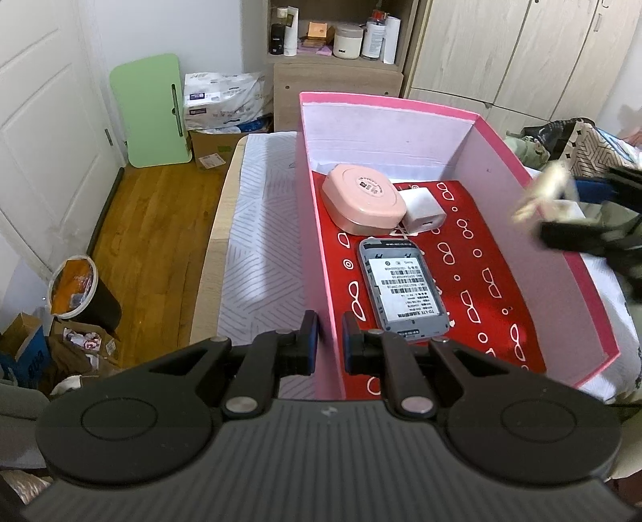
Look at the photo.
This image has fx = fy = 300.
narrower than 5.1 cm, the round pink container?
No
Work out how far the pink box is from the camera's viewpoint. (in cm) Just the number.
31.7
What distance is there between the round pink container at (362, 202) and the pink box at (411, 140) in cm? Just the number.
11.8
Find the distance between the round pink container and the camera. (in cm) Just the number.
26.4
